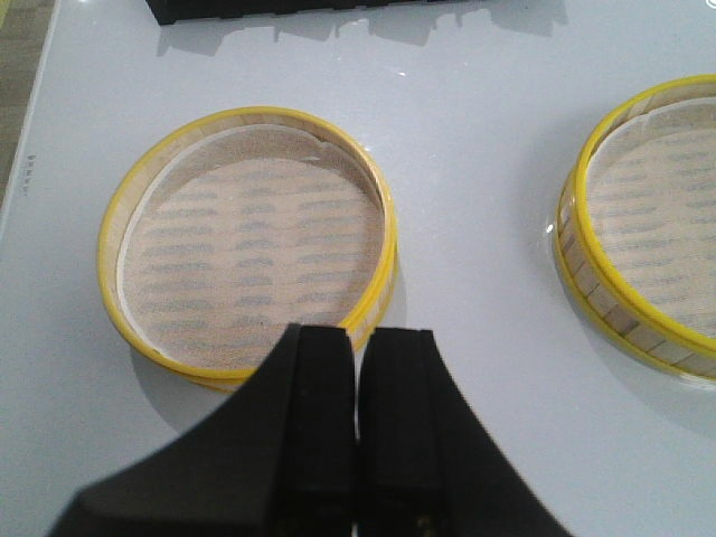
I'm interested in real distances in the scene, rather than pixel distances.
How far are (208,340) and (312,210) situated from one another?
12.9 cm

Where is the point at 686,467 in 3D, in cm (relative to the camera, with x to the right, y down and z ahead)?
(21.9, 15.0, 37.0)

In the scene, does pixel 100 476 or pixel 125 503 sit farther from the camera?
pixel 100 476

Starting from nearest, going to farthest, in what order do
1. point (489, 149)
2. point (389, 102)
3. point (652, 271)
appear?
point (652, 271) → point (489, 149) → point (389, 102)

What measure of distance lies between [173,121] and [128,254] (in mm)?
157

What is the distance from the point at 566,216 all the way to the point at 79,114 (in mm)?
461

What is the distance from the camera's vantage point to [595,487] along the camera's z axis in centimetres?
37.1

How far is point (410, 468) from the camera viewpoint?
7.5 centimetres

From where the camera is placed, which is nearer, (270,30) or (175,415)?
(175,415)

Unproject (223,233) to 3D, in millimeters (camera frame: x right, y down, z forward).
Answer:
(-110, -9, 445)

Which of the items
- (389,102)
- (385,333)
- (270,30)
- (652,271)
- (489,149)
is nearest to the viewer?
(385,333)

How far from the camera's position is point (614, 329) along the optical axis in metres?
0.390

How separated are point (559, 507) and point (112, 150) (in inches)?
18.81

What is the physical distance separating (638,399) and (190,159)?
39.2cm

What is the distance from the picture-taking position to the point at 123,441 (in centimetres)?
41.2

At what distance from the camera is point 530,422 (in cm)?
39.1

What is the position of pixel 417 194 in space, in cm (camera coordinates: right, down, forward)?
(5.1, -4.3, 47.4)

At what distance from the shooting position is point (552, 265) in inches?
17.12

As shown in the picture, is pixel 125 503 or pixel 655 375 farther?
pixel 655 375

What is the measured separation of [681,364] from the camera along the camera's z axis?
0.370 m

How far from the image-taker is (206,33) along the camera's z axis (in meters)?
0.571

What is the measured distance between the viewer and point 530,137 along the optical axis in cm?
48.4

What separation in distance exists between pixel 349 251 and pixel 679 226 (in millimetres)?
243
